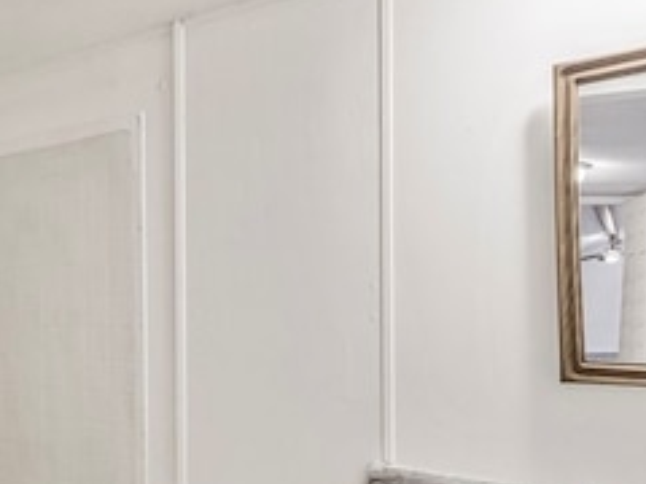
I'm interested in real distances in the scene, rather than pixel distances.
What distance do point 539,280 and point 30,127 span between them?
193 cm

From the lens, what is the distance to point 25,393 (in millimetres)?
2188

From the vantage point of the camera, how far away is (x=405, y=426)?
156 cm

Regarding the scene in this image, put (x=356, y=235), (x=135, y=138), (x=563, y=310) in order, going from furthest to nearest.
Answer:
(x=135, y=138), (x=356, y=235), (x=563, y=310)

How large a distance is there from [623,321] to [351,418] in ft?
2.32

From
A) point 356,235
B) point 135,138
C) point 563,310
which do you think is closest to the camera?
point 563,310

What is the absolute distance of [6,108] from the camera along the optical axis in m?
2.40

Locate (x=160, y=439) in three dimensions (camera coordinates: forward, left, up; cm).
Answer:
(193, 56, -68)

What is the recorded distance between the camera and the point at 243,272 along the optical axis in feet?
6.00

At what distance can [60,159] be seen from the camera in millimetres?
2223

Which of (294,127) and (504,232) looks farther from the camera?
(294,127)

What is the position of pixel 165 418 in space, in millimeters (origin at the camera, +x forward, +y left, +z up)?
(1924, 540, -601)

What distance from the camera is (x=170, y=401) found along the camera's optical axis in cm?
192

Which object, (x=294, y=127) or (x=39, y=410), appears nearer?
(x=294, y=127)

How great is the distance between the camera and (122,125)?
2.11 m

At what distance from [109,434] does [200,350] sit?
503 mm

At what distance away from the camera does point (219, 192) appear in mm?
1901

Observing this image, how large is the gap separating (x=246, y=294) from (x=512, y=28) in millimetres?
986

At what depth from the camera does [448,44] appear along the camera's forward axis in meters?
1.64

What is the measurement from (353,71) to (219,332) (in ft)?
2.80

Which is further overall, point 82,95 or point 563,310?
point 82,95

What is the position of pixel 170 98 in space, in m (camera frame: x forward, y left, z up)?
(2.03, 0.52, 0.45)

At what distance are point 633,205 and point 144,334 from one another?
146 cm
